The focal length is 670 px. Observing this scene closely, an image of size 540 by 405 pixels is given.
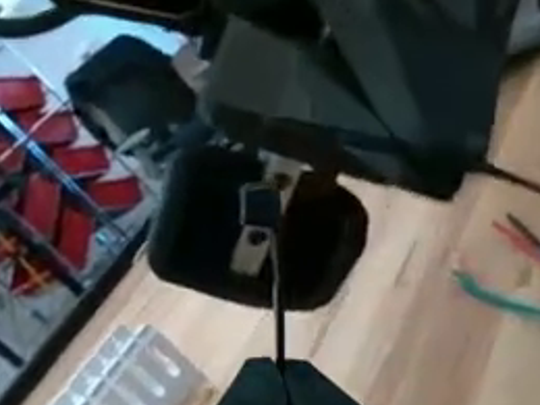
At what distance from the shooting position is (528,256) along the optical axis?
26.7 cm

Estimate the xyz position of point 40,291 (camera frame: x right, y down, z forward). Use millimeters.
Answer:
(-1226, 477, 3493)

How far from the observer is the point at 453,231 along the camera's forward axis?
32.3 centimetres

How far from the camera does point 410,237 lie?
1.140ft

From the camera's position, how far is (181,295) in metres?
0.55

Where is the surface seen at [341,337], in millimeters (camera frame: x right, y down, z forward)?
(34, 65, 317)

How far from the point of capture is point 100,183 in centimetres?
406.4

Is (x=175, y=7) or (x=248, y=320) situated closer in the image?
(x=175, y=7)

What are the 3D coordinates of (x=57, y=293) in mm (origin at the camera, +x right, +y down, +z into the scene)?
(-1152, 495, 3544)

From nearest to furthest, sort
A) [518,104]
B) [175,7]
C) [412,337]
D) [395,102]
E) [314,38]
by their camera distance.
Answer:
[395,102] → [314,38] → [175,7] → [412,337] → [518,104]

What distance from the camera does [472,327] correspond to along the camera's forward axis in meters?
0.26

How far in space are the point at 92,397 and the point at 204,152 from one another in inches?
8.41

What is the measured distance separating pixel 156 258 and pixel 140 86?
3.50 m

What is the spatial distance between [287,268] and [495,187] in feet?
0.50

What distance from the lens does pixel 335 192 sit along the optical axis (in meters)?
0.21

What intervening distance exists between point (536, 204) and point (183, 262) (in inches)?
6.48

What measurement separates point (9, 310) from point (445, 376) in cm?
347.2

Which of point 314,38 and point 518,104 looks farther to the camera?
point 518,104

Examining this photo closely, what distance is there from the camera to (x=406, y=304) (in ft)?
0.99

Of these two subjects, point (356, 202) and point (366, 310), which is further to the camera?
point (366, 310)

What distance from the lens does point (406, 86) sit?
117 millimetres

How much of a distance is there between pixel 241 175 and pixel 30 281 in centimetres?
353.0

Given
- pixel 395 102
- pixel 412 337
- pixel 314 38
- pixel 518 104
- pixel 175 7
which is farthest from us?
pixel 518 104
